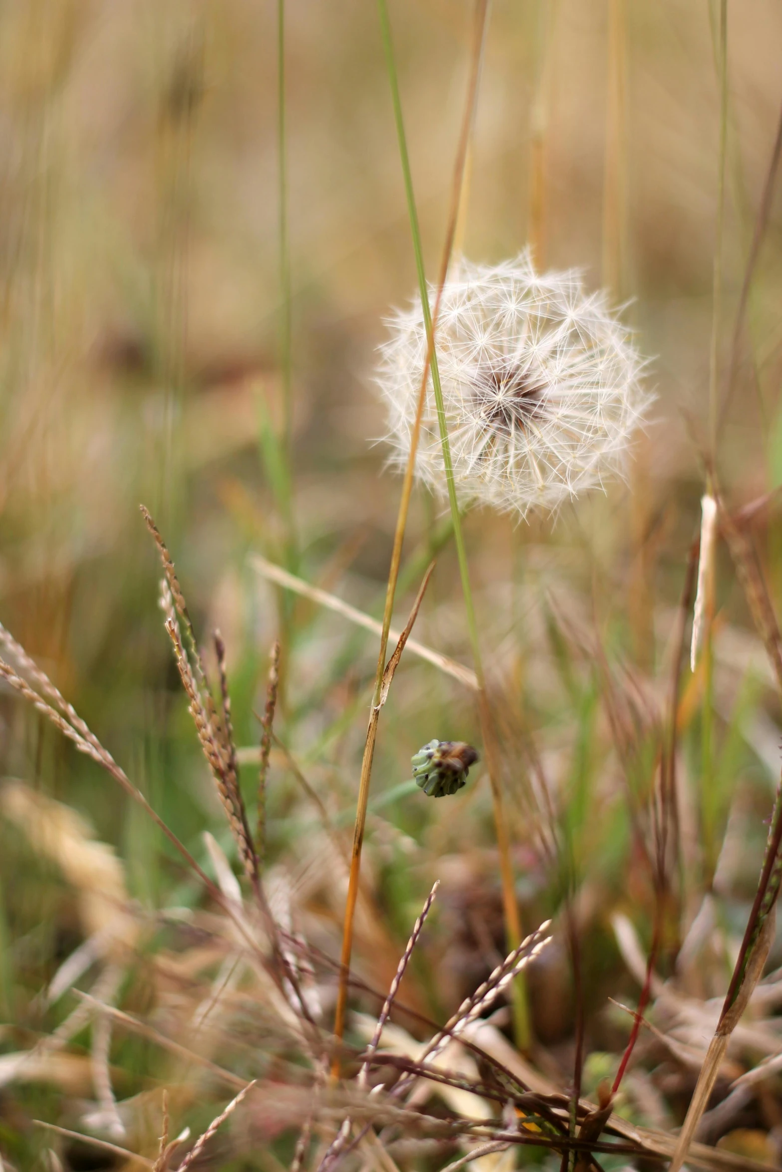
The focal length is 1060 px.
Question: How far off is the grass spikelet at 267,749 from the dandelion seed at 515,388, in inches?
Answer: Just about 2.7 in.

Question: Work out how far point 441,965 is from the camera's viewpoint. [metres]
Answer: 0.214 m.

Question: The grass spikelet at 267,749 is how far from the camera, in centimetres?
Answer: I'd estimate 14.2 cm.

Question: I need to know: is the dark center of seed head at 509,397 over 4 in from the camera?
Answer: yes

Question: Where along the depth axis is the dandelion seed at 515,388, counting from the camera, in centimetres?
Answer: Approximately 16.8 cm.

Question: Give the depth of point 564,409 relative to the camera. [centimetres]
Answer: The camera is 16.8 cm from point 564,409.

